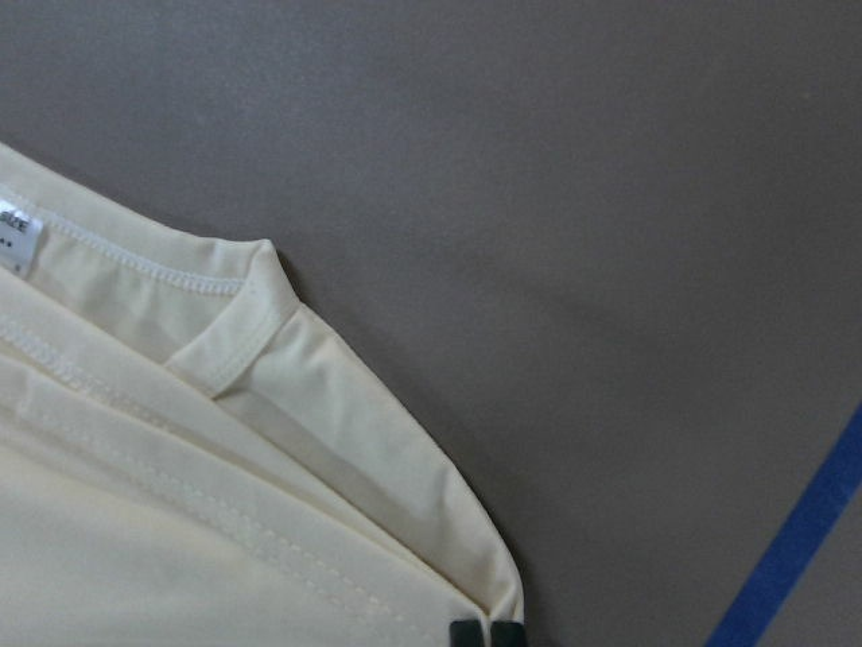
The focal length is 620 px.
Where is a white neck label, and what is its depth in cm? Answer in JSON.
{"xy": [19, 228], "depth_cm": 19.8}
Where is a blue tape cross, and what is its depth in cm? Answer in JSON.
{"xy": [827, 495], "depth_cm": 16.1}
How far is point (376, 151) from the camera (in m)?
0.184
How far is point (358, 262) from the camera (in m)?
0.183
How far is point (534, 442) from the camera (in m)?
0.173
